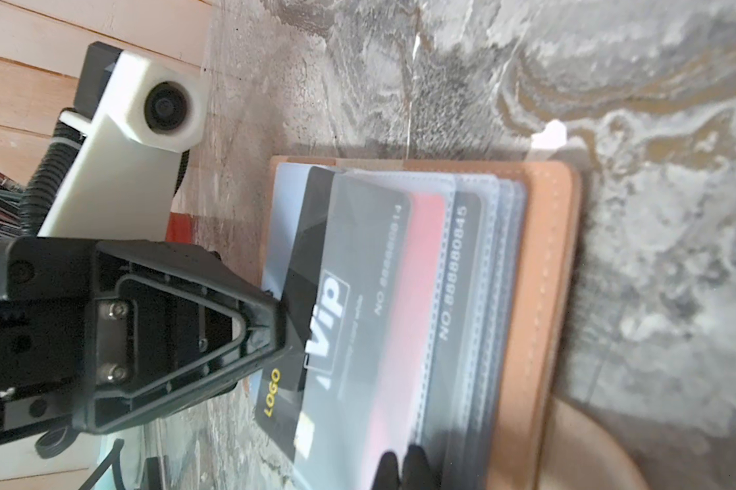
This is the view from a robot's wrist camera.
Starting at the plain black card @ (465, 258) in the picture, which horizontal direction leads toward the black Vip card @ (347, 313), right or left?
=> left
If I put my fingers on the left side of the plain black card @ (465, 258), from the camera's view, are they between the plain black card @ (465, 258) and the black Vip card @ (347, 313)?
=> yes
